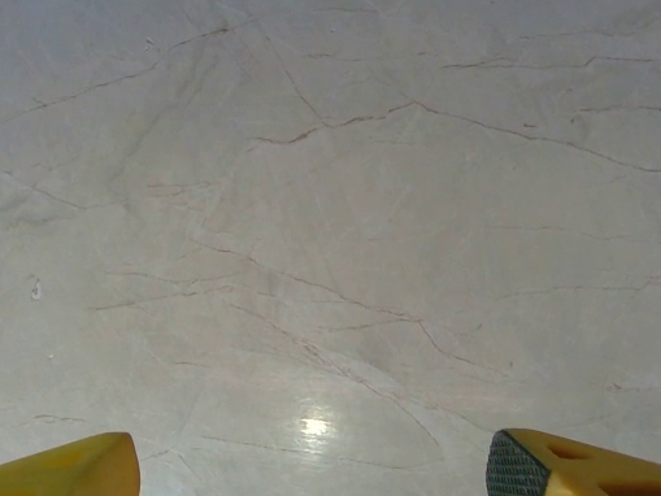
In camera coordinates, point (127, 301) has a depth of 24.1 centimeters.
In camera coordinates, point (120, 208) has a depth of 23.3 centimeters.
In camera coordinates, point (311, 90) has a depth of 20.5 centimeters.
In camera coordinates, point (74, 468) has a depth of 7.2 centimeters.
In camera coordinates, point (656, 64) has a depth of 17.9 centimeters.
